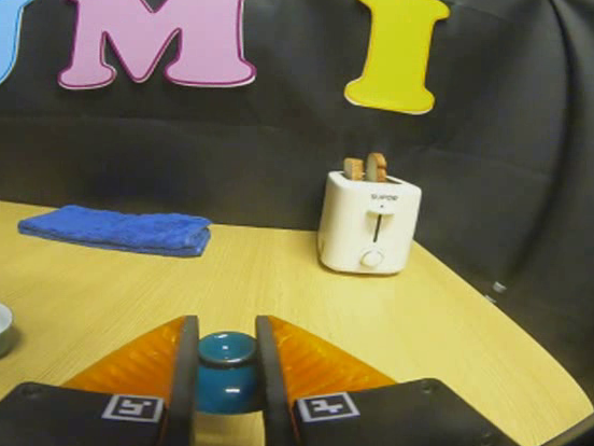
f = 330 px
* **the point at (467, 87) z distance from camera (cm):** 52.9
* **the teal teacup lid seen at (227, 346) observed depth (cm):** 12.5
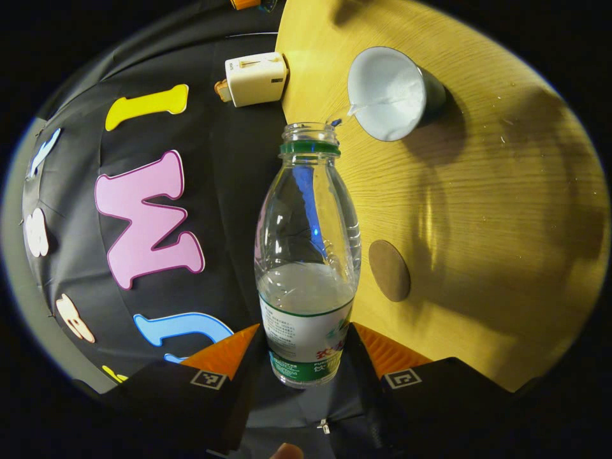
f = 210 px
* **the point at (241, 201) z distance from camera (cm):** 52.1
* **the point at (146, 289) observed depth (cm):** 41.0
